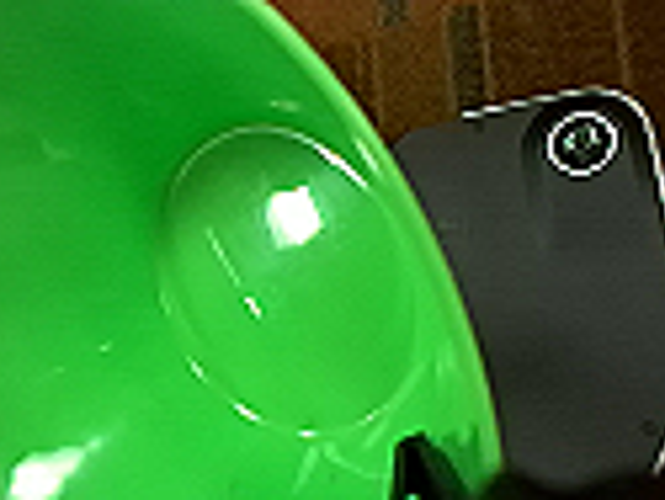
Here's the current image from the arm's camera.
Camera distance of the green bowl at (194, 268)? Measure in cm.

19 centimetres

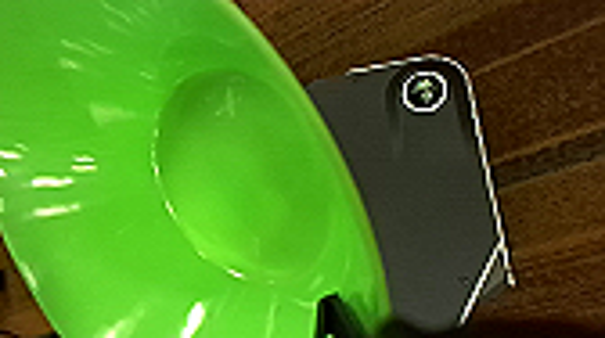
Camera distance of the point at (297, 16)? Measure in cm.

77 centimetres

